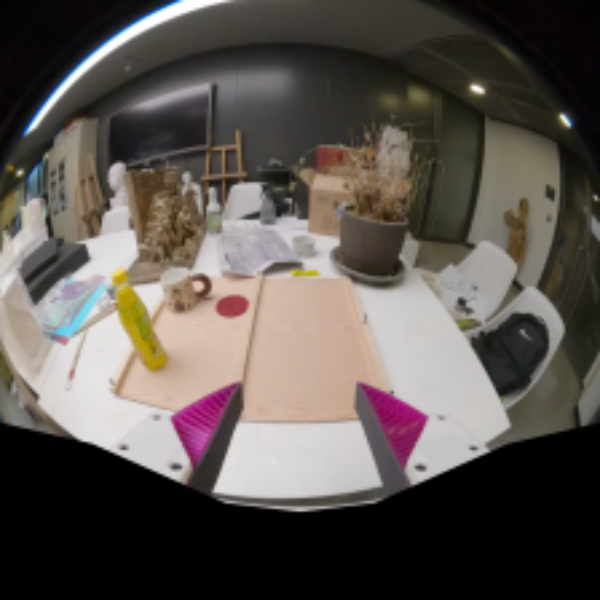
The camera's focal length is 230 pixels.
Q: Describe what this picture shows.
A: A gripper with magenta pads faces a white table holding a wooden board, a yellow bottle, a mug, papers and a potted dry plant, with white chairs and easels around the room.
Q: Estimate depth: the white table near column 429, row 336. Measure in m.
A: 0.542 meters.
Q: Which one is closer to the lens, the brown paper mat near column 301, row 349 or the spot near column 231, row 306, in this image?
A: The brown paper mat.
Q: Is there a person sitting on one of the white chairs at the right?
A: No, nobody is sitting there.
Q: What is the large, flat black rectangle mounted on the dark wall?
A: It is a wall-mounted screen, like a television.
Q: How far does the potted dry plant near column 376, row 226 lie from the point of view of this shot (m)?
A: 0.627 meters.
